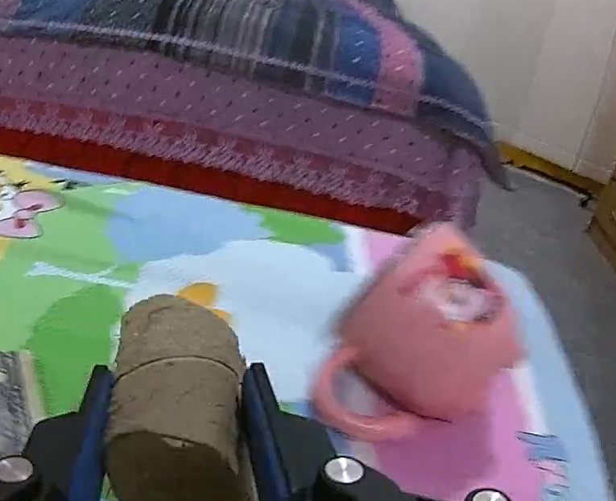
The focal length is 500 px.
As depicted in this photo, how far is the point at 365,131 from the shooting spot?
0.920m

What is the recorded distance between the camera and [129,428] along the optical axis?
0.092 meters

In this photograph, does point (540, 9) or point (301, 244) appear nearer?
point (301, 244)

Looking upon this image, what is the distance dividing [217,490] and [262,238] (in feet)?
0.715

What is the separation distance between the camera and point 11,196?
265mm

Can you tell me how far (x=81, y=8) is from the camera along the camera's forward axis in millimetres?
852

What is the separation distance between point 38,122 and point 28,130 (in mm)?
32

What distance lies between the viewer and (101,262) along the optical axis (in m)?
0.248

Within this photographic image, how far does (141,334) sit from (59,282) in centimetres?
13.7

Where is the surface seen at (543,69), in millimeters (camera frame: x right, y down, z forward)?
(1210, -849, 2144)

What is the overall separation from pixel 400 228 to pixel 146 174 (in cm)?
53.7

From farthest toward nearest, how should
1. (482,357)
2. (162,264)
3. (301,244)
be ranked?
(301,244) → (162,264) → (482,357)

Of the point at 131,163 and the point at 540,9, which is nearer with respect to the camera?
the point at 131,163

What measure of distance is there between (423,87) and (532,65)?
1652 millimetres

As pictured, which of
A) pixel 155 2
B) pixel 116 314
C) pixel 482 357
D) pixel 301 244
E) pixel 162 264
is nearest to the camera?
pixel 482 357

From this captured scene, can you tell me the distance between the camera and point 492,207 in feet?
6.063

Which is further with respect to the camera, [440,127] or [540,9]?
[540,9]

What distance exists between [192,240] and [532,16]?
236.3 cm

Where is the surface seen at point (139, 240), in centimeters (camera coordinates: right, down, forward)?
(-9.5, -0.6, 27.0)

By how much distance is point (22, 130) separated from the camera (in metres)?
0.930

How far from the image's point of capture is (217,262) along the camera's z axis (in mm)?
274

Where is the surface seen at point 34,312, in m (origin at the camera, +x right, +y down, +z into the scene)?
(-0.130, 0.030, 0.211)

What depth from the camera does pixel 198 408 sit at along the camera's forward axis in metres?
0.100
